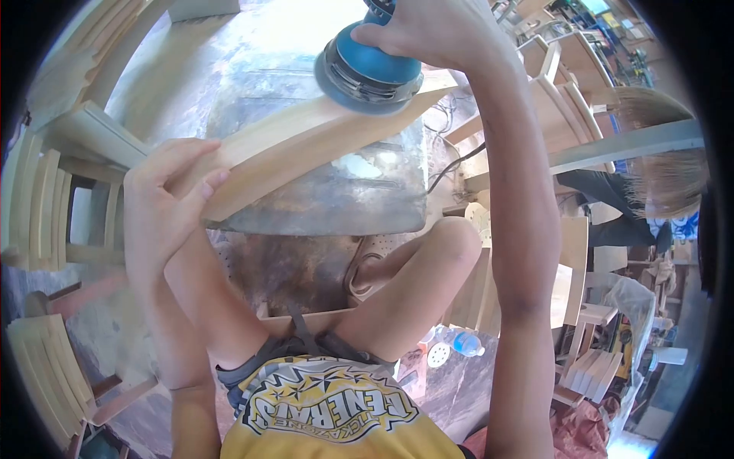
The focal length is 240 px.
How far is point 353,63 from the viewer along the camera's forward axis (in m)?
0.173

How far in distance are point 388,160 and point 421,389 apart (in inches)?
36.14

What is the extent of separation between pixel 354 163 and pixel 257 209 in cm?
19.8

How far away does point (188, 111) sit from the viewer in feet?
1.950

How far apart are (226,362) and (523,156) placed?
0.519 m

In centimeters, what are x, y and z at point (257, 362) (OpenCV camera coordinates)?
(-19.0, 23.1, 37.9)

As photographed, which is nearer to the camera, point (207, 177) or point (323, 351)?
point (207, 177)

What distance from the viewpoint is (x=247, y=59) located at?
0.362 metres

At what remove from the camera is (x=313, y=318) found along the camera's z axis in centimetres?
55.0

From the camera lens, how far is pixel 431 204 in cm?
88.2

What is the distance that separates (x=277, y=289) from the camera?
717 millimetres

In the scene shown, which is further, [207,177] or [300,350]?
[300,350]

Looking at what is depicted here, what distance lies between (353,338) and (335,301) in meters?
0.320

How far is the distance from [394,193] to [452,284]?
20.6 centimetres

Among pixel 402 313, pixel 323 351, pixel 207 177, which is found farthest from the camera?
pixel 323 351

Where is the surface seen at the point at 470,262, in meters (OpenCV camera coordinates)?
(0.183, 0.035, 0.352)

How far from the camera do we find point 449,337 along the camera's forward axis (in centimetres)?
83.7

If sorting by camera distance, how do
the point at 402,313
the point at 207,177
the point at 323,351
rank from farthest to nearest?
the point at 323,351 > the point at 402,313 > the point at 207,177

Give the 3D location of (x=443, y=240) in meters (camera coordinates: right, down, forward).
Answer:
(0.140, -0.001, 0.366)

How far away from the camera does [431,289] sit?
0.365 meters

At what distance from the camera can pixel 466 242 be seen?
13.53 inches

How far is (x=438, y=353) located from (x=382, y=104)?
37.44 inches

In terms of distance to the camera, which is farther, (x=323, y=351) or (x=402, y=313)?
(x=323, y=351)
